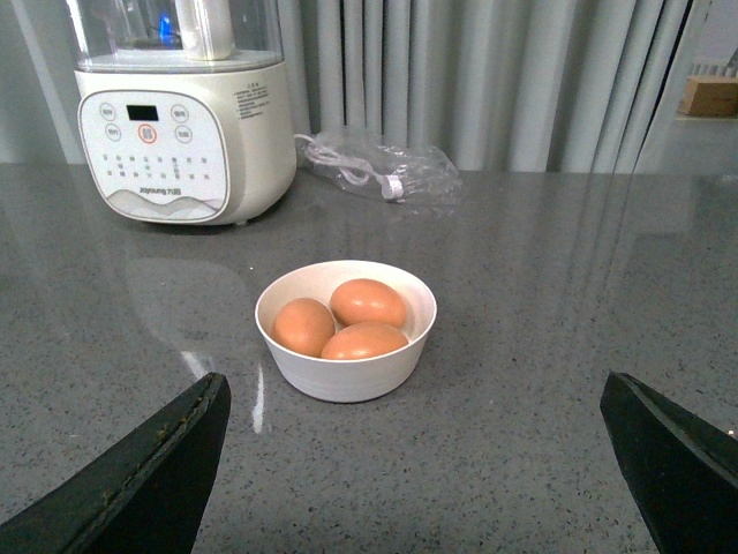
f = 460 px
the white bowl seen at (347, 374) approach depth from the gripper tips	5 inches
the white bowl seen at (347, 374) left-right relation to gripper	left
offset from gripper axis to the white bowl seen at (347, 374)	left: 1 inch / down: 4 inches
